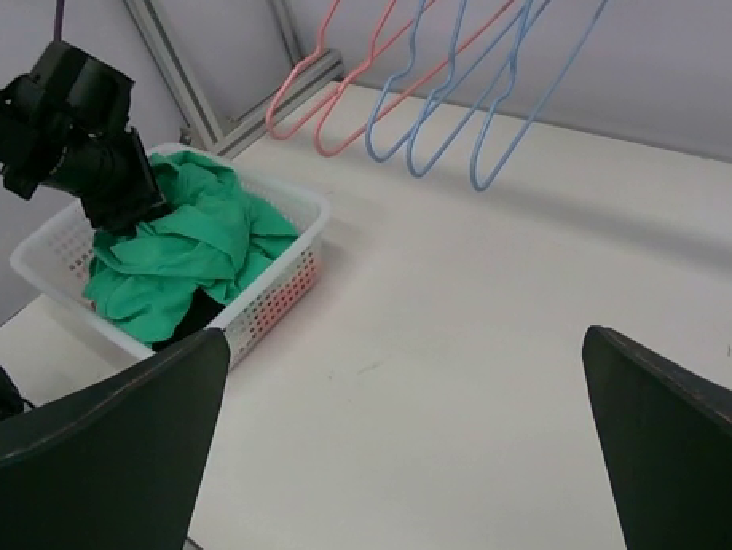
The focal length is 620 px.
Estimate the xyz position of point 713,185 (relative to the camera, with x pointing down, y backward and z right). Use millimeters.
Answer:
(-111, -737, 430)

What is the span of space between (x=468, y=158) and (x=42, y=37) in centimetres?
58.2

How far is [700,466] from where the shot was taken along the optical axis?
0.089 m

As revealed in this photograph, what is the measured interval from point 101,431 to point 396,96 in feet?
3.300

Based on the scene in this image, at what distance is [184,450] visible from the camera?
125mm

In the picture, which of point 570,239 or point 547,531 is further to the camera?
point 570,239

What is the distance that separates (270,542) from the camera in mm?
563

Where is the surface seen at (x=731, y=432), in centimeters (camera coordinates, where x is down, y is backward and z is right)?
(2.1, -8.1, 5.0)

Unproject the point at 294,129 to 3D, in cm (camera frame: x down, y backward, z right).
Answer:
(-23.9, -103.0, -11.7)

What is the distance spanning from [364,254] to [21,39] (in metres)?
0.508

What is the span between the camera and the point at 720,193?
72.7 centimetres

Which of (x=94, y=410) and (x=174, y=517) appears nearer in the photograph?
(x=94, y=410)

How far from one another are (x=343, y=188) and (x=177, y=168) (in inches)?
10.16

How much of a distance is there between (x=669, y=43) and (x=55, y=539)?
838mm

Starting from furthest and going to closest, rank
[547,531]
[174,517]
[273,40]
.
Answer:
[273,40] → [547,531] → [174,517]

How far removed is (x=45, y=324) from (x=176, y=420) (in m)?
0.820

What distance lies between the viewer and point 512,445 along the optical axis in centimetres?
57.0

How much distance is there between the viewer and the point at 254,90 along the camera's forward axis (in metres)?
1.136

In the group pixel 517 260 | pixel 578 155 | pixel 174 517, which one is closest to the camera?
pixel 174 517

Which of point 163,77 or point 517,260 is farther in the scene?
point 163,77

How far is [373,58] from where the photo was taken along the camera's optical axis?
3.540ft

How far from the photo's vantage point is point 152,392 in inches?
4.35

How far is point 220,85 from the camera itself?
1.077m
